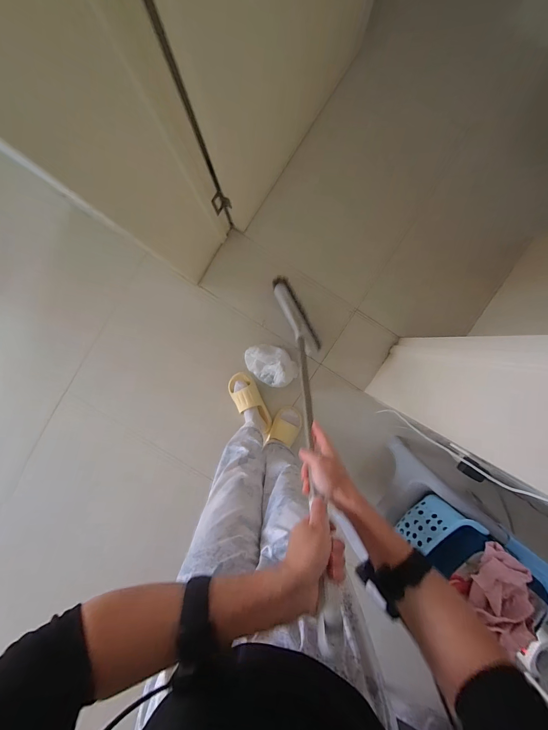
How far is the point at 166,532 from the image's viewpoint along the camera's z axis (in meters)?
1.285

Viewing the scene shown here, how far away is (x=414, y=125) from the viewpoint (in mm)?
1302

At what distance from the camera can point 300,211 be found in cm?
113.1

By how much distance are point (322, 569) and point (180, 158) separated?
0.773 meters

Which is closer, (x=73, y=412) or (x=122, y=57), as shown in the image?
(x=122, y=57)

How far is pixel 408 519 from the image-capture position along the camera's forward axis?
889 millimetres

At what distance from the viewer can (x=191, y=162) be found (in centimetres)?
66.5

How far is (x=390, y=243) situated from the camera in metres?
1.098

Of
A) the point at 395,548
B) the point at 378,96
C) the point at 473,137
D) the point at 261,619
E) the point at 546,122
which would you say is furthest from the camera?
the point at 378,96

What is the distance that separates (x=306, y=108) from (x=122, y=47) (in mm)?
834

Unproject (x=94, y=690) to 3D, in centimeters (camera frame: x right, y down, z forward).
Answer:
(-15.1, 27.4, 25.1)

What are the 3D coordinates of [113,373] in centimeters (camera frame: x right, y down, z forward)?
(-63.4, 3.4, 118.3)

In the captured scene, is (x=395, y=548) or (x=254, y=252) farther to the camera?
(x=254, y=252)

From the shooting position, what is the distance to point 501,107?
1.174 m

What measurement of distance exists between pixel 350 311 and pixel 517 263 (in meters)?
0.594

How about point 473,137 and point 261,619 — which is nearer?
point 261,619

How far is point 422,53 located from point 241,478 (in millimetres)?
1866

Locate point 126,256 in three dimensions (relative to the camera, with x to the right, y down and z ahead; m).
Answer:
(-0.514, -0.378, 1.043)

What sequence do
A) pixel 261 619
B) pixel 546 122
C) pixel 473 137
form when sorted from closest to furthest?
pixel 261 619 < pixel 546 122 < pixel 473 137

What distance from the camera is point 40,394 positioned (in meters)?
1.610

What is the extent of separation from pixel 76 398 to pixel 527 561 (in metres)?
1.567

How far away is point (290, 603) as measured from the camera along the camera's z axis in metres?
0.300

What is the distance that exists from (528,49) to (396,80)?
19.22 inches
